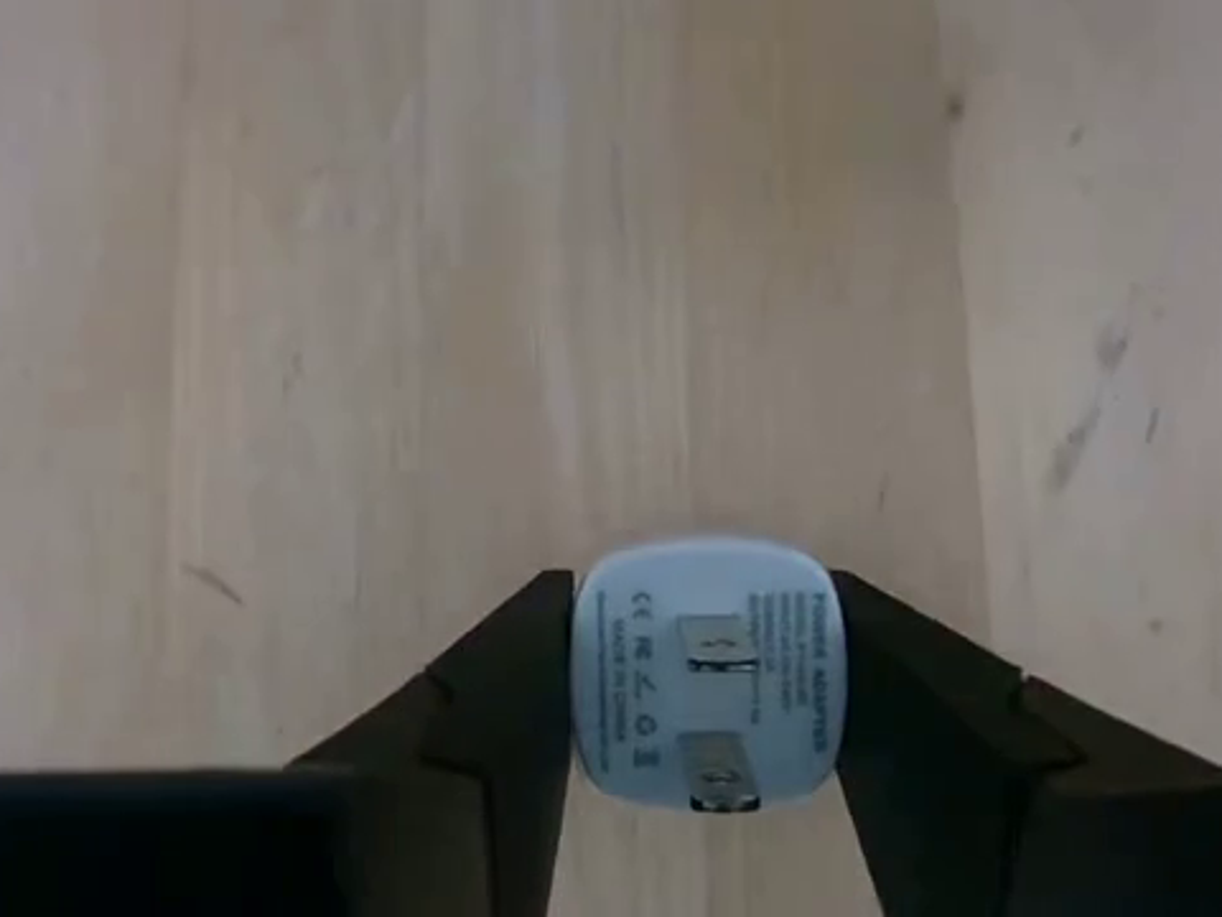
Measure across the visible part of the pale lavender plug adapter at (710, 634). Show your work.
Real size ~ 3.0 cm
Opposite edges: (710, 538), (710, 811)
Size in pixels = 811 - 538 = 273 px
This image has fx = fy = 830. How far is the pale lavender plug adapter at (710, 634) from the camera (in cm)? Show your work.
Depth = focal length * real size / size in pixels = 830 * 3.0 / 273 = 9.1 cm
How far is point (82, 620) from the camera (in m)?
0.146
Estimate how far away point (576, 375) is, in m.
0.144
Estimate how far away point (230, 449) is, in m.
0.148
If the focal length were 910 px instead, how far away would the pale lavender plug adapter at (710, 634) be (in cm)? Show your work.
Depth = focal length * real size / size in pixels = 910 * 3.0 / 273 = 10.0 cm
